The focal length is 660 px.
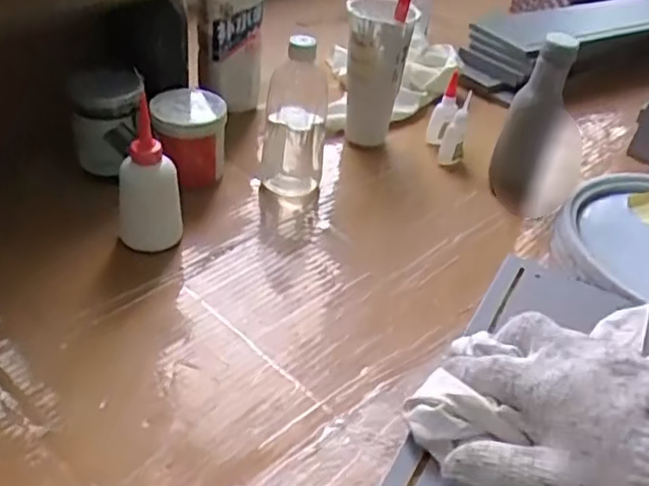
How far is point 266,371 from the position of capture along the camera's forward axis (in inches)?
22.87

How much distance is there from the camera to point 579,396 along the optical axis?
33.6 centimetres

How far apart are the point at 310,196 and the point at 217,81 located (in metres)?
0.259

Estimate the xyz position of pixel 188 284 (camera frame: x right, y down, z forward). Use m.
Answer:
(-0.135, 0.042, 0.656)

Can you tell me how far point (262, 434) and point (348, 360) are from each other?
0.358 feet

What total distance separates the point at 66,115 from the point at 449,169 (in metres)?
0.510

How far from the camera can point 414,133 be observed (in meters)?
1.019

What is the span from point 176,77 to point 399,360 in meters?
0.472

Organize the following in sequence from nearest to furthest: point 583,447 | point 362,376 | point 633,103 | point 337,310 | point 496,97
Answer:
point 583,447, point 362,376, point 337,310, point 496,97, point 633,103

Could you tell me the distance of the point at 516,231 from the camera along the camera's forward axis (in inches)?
32.50

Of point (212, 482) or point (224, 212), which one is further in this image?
point (224, 212)

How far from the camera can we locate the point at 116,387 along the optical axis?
1.820 ft

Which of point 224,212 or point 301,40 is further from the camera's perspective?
point 224,212

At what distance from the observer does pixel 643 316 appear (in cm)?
47.1

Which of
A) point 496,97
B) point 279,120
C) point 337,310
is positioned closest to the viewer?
point 337,310

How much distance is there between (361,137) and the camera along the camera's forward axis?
104.0 centimetres

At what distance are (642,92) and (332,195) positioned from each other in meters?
0.993

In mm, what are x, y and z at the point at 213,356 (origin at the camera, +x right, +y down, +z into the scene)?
(-99, 102, 592)

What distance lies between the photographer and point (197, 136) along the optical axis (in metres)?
0.748

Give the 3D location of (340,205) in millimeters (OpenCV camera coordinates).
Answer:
(21, -49, 862)

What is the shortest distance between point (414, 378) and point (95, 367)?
0.935 feet

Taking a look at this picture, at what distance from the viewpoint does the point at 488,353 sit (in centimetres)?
39.3
